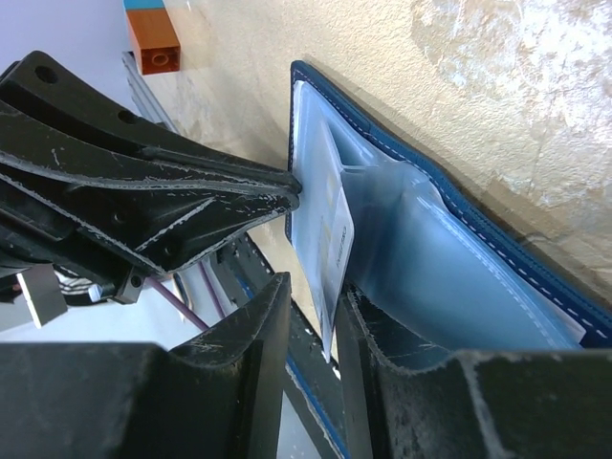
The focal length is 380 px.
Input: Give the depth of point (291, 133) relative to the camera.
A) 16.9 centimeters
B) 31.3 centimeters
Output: A
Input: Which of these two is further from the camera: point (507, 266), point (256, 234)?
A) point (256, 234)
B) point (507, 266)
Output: A
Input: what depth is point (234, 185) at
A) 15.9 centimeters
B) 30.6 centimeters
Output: A
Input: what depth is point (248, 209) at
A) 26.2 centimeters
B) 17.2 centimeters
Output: B
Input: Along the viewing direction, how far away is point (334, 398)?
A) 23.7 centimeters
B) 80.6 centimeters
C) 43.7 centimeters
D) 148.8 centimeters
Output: A
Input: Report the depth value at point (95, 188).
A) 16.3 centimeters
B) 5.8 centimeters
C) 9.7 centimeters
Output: A
